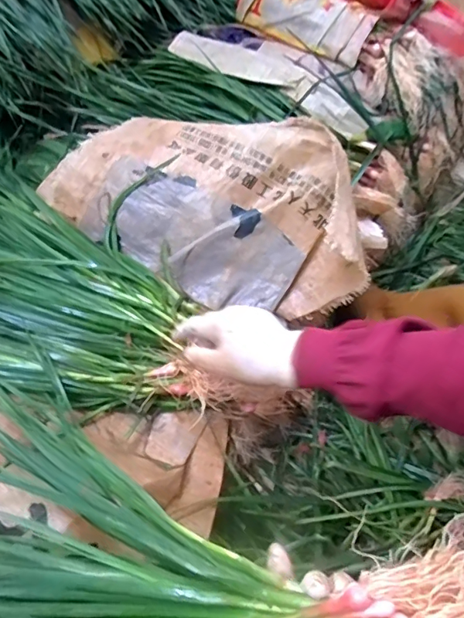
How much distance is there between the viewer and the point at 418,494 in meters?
0.665

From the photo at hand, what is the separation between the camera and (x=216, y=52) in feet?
2.950

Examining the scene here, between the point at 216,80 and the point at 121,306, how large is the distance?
0.518 metres

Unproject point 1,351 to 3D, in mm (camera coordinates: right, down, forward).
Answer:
(-276, 50, 574)

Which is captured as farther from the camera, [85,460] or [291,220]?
[291,220]

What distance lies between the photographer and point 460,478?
0.676 metres

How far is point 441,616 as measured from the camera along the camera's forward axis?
0.295 m

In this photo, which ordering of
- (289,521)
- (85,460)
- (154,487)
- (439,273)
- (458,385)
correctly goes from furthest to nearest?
(439,273) → (289,521) → (154,487) → (85,460) → (458,385)

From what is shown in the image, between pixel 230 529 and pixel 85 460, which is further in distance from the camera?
pixel 230 529

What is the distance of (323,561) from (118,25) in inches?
37.93

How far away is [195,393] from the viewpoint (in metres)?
0.590

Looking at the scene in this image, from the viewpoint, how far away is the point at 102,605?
0.386 metres

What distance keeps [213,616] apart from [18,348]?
14.76 inches

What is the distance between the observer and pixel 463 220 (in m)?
0.968

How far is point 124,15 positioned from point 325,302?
0.694m

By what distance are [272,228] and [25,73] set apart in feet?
1.515

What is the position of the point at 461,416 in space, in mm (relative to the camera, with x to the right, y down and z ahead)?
(176, 83, 369)

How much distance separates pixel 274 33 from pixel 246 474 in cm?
85.4

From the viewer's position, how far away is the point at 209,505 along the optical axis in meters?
0.561

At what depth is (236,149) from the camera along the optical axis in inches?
26.08

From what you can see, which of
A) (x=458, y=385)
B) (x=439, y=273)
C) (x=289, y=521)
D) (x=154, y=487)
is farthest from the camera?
(x=439, y=273)

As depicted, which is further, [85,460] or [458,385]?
[85,460]

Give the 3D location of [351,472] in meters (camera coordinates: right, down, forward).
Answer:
(0.170, 0.233, 0.684)
